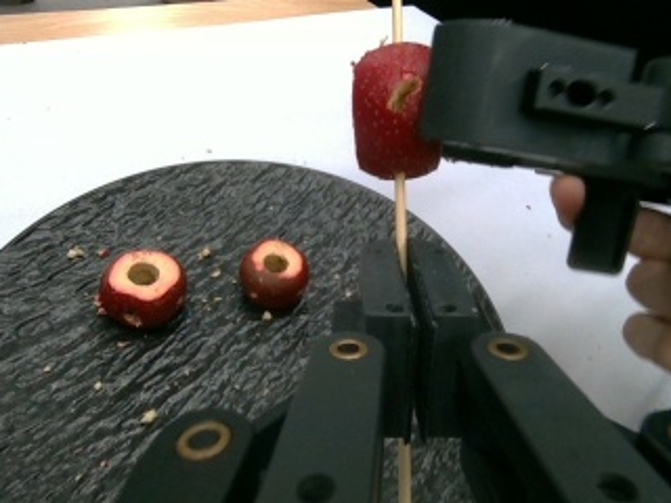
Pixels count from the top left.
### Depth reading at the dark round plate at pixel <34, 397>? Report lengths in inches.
Roughly 6in.

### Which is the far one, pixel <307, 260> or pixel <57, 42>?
Farther: pixel <57, 42>

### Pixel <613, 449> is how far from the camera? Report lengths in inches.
About 2in.

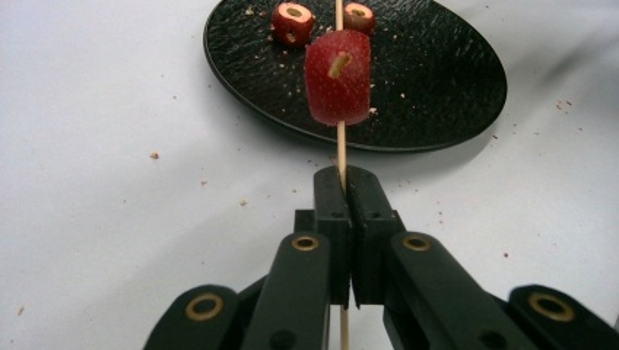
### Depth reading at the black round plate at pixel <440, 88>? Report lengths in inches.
Roughly 9in.

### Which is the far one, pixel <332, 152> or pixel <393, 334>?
Farther: pixel <332, 152>

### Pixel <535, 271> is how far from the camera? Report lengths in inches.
About 6in.

